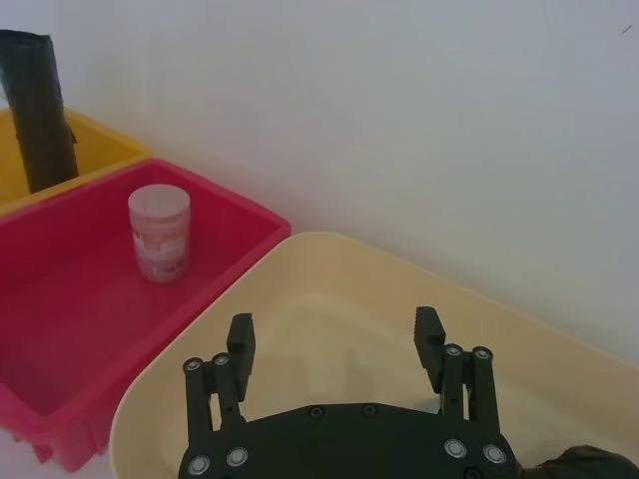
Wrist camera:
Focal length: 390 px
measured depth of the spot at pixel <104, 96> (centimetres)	48.4
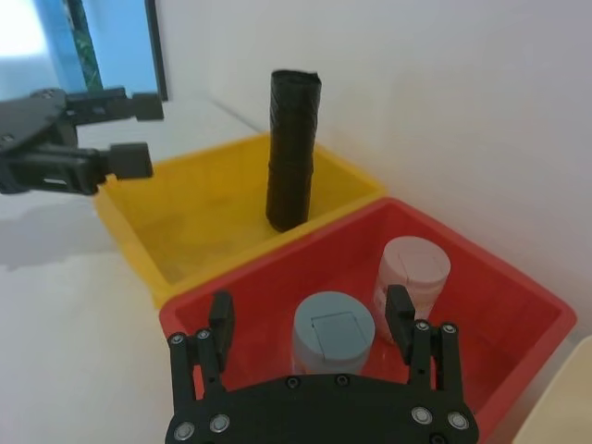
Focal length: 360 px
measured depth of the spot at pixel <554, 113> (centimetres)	27.1
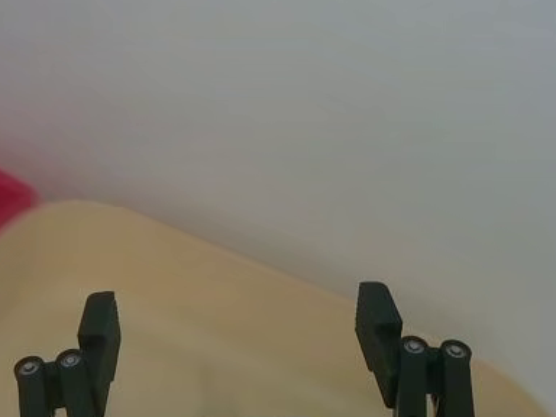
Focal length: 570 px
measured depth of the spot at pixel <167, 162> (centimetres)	40.0
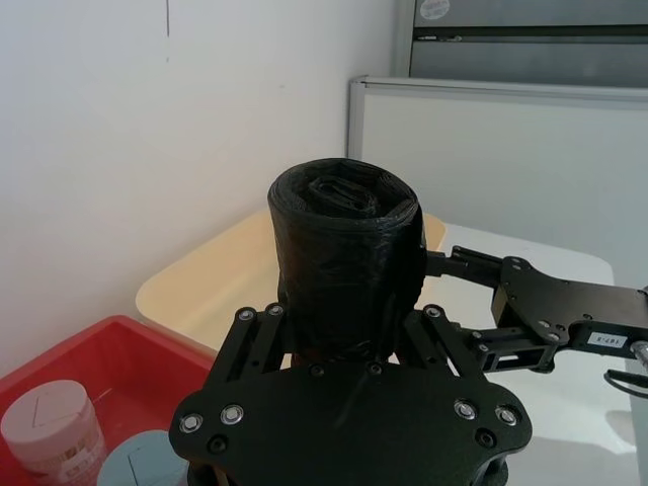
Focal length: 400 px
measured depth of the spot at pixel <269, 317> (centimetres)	15.0
